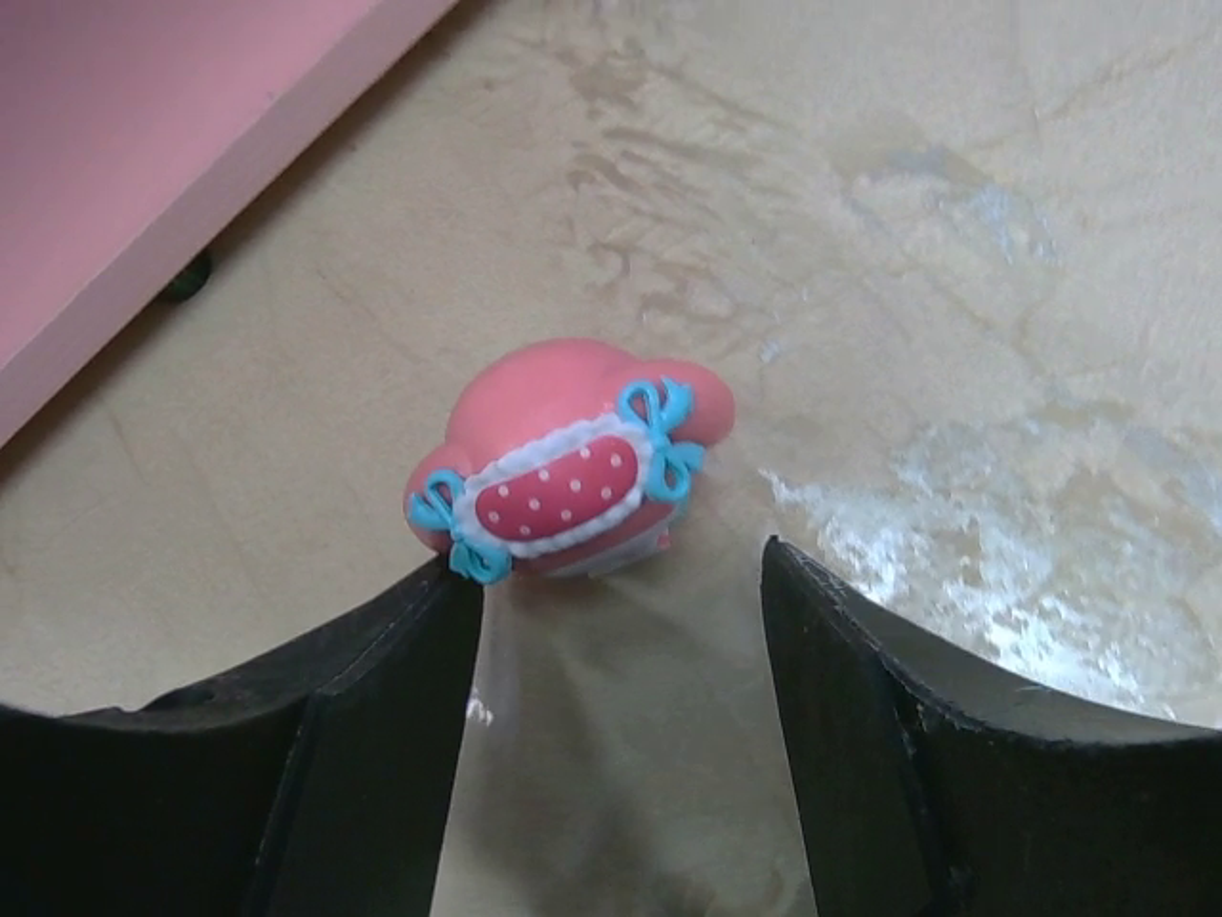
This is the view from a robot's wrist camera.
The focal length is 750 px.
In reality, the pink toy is 4 cm wide.
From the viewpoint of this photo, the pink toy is 11 cm away.
